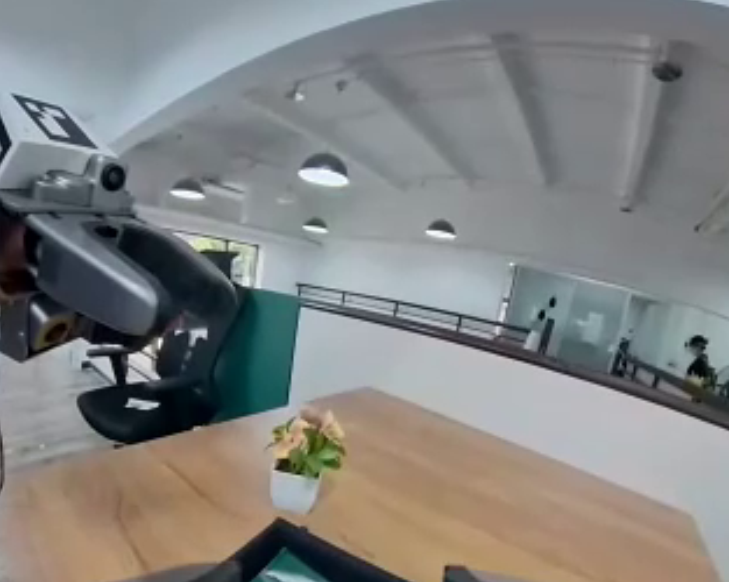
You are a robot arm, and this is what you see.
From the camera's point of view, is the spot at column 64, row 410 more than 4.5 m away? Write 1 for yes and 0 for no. 0
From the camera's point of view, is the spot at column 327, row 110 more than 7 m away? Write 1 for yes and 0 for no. 0
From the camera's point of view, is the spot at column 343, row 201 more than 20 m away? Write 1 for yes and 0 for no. 0
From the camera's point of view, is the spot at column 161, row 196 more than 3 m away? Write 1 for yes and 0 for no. 1
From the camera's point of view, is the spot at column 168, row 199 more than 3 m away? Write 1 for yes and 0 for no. 1
